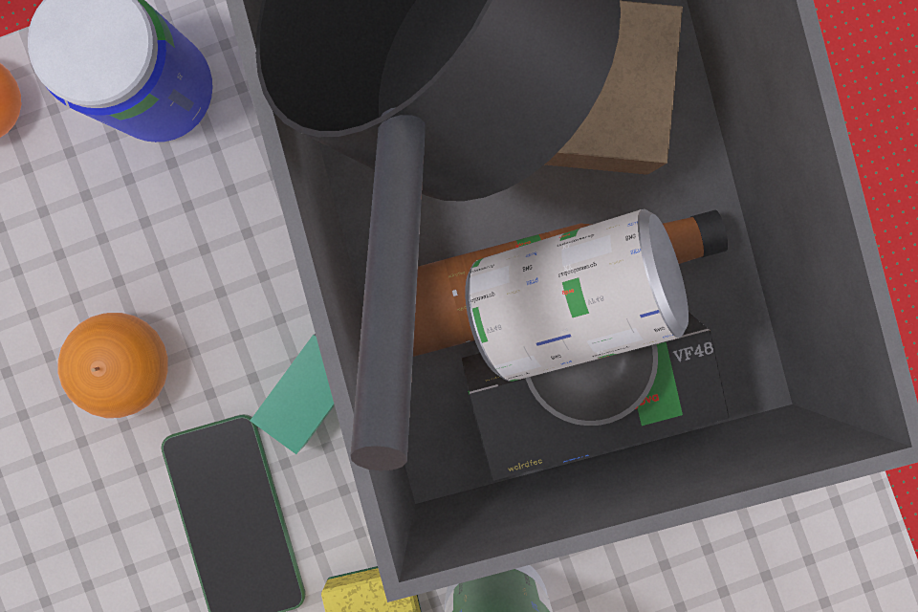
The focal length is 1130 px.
Can you tell how far the jar at pixel (120, 66) is from the camera (cm)? A rough figure will do. Say it as you would aloud.
sixty-six centimetres
what's the real distance the jar at pixel (120, 66) to the can at pixel (577, 296)
Use cm. A rough figure will do. Say it as you would aloud.
thirty centimetres
how far past the can at pixel (577, 296) is pixel (619, 456), depth-wise
Use cm. A rough figure will do. Say it as you would aloud.
nineteen centimetres
Let me know the depth of the phone at pixel (233, 517). Use cm. A rough figure will do. Say it as you would aloud.
eighty-one centimetres
Determine whether pixel (209, 467) is positioned at a distance of less than 54 centimetres from the camera.
no
Estimate, in the real 3D scene, the distance from the phone at pixel (233, 517) to the block at pixel (297, 401). Use cm. A rough figure will do. Say it as you would aloud.
eleven centimetres
What's the distance to the block at pixel (297, 401) from the camera position (cm)? A rough figure will do. Say it as you would aloud.
seventy-eight centimetres
